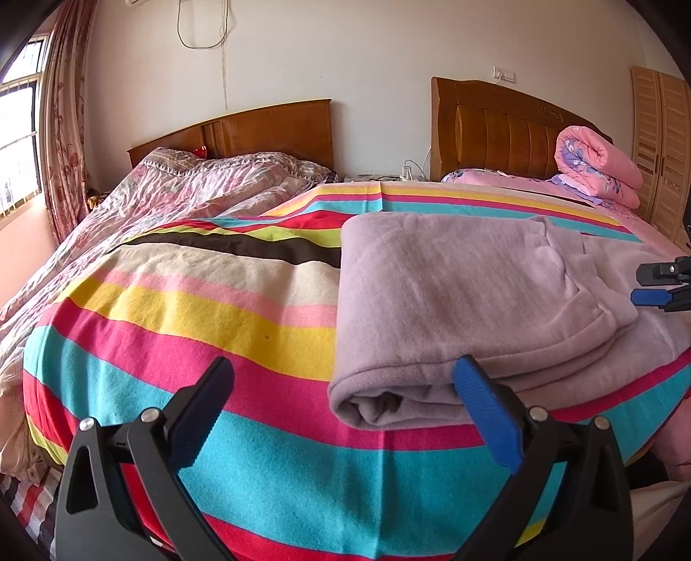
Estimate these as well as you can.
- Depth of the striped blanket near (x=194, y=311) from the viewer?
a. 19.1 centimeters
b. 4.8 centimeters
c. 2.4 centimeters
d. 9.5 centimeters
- a.
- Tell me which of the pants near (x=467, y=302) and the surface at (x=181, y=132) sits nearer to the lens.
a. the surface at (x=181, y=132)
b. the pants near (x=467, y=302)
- b.
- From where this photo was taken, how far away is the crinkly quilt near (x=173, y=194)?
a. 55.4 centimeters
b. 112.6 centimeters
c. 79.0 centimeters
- b.
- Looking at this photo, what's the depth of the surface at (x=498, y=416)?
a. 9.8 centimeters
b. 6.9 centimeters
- b.
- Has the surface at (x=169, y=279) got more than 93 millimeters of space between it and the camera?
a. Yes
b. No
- a.
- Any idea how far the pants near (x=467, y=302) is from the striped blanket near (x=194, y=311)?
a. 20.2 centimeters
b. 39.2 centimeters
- a.
